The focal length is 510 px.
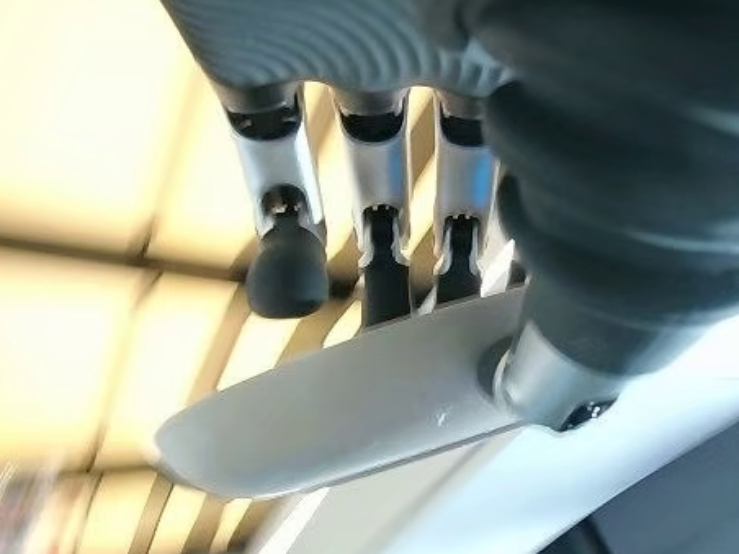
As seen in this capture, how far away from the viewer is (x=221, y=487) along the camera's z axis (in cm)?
12.4

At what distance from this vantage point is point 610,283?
0.220ft

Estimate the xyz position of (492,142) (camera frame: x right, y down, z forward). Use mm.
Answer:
(17, -18, 70)

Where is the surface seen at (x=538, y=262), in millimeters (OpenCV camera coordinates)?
(25, -2, 73)

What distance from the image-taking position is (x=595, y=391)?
3.32 inches

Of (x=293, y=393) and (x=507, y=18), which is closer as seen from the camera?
(x=507, y=18)

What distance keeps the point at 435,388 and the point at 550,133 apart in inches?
2.82

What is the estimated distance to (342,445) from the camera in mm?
120

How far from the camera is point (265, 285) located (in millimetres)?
126

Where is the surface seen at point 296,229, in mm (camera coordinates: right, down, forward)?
(-18, -11, 132)

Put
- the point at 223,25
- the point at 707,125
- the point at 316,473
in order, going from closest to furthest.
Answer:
the point at 707,125
the point at 223,25
the point at 316,473

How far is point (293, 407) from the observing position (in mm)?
124

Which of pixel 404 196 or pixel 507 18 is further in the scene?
pixel 404 196

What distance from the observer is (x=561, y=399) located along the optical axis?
0.090 meters

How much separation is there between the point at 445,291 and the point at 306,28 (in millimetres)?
92

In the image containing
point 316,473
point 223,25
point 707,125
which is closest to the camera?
point 707,125

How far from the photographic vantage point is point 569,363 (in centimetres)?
8.3

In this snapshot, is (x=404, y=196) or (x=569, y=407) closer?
(x=569, y=407)

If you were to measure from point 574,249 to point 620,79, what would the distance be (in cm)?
2.2

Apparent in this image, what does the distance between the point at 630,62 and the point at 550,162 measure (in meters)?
0.014

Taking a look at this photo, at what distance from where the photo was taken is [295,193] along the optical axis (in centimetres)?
13.1

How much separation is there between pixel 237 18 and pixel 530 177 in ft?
0.164

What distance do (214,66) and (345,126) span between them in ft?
0.167
